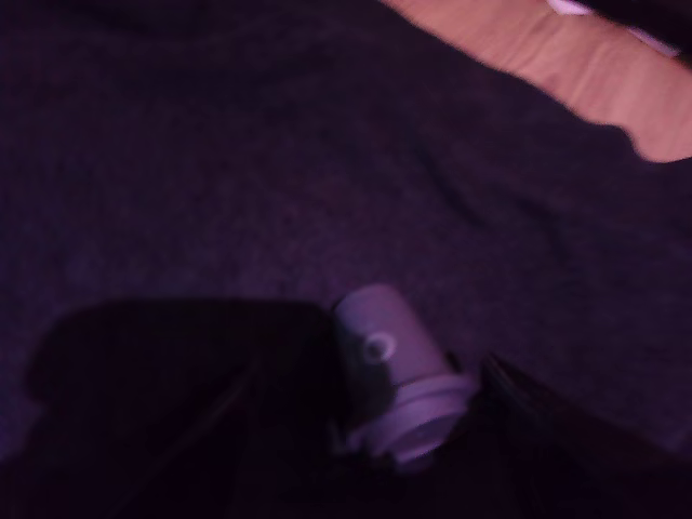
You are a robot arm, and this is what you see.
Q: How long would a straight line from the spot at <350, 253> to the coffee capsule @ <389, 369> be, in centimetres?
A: 5.4
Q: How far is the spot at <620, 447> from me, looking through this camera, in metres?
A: 0.080
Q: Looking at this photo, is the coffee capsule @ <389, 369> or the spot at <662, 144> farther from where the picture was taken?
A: spot at <662, 144>
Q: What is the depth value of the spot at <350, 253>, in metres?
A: 0.163
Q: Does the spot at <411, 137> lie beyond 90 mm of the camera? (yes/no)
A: yes
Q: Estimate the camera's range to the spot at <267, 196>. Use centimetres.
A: 16.7
